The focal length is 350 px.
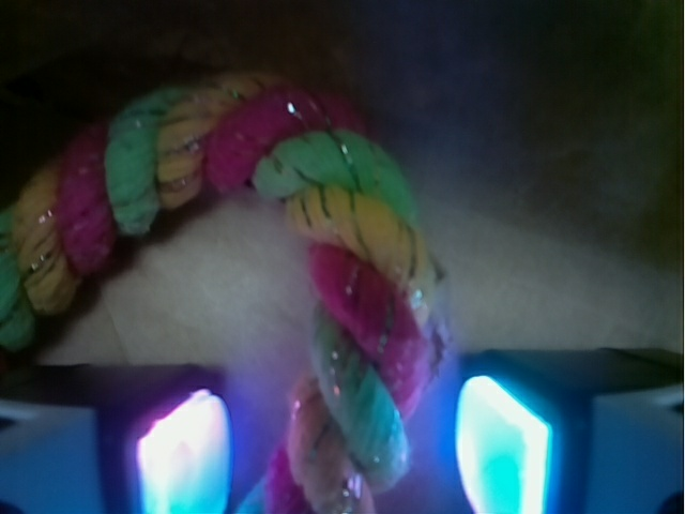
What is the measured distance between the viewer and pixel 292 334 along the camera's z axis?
63 mm

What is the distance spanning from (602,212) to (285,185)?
5.7cm

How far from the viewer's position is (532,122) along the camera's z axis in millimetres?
59

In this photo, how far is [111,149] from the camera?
0.165ft

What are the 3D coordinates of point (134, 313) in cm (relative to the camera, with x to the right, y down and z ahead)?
(-3.5, 0.9, 6.4)

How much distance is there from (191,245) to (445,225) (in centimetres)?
4.7

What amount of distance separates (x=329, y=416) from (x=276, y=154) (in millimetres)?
34

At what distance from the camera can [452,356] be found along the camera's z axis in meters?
0.06

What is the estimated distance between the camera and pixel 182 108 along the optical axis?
50mm

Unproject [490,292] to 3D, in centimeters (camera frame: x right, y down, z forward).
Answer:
(3.0, 0.6, 6.3)

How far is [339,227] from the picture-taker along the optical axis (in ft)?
0.14

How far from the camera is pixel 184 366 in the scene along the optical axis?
0.201 feet

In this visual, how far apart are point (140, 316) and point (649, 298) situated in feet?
0.31

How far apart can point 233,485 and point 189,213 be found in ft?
0.17

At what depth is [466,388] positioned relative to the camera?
0.06m

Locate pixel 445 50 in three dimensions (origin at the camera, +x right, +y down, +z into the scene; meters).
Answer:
(0.019, -0.034, 0.055)

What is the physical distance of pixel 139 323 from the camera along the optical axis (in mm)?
63

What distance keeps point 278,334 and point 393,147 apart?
0.04 m
